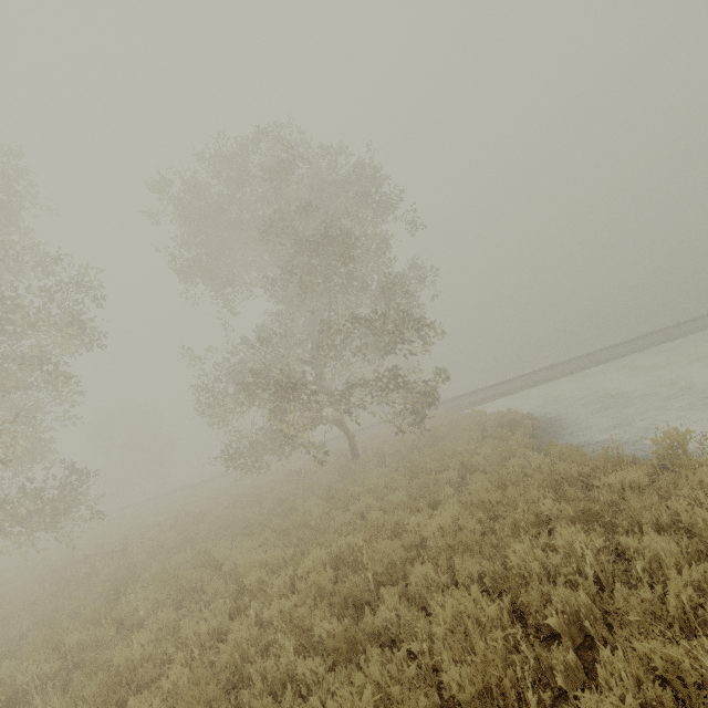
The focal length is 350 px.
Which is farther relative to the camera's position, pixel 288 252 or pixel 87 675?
pixel 288 252

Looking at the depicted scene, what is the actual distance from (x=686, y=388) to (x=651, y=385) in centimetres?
267

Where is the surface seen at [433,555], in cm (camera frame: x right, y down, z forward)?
(119, 303, 531)

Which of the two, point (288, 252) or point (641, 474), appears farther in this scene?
point (288, 252)

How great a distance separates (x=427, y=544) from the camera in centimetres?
589

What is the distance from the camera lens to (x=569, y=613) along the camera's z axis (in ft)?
11.1

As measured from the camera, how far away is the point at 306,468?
720 inches

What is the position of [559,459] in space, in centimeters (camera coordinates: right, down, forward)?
(409, 211, 705)

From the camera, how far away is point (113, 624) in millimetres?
7031

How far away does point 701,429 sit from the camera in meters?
8.05

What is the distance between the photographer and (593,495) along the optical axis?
6.01 metres

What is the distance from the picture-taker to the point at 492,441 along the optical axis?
454 inches

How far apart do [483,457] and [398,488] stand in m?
2.86

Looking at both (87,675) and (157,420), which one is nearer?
(87,675)

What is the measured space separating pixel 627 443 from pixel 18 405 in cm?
2142

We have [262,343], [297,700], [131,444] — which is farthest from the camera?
[131,444]

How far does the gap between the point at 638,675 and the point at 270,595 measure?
4.78 metres

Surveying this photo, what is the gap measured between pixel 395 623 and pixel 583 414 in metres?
12.0

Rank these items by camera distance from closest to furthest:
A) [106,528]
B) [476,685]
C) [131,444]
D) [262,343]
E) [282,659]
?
[476,685]
[282,659]
[262,343]
[106,528]
[131,444]

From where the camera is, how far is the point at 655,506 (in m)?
4.82

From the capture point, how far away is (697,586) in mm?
3432

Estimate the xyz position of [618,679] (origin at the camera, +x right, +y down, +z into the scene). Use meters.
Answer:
(1.97, 2.43, 2.64)
